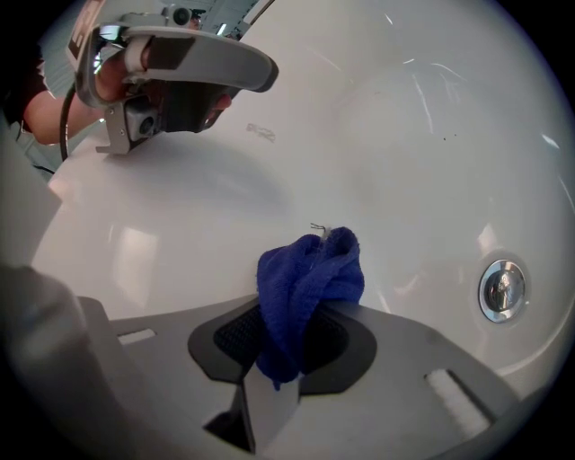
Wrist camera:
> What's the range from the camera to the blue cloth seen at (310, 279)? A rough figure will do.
Roughly 8 centimetres
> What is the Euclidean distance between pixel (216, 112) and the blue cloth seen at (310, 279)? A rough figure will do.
Roughly 16 centimetres
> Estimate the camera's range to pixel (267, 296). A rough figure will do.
Roughly 8 centimetres
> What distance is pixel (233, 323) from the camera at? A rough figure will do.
Roughly 6 centimetres
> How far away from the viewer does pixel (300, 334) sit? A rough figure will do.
Roughly 7 centimetres
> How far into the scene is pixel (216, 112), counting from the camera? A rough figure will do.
Roughly 10 centimetres
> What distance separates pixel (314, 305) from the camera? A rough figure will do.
Roughly 7 centimetres
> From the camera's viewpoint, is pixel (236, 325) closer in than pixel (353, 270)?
Yes
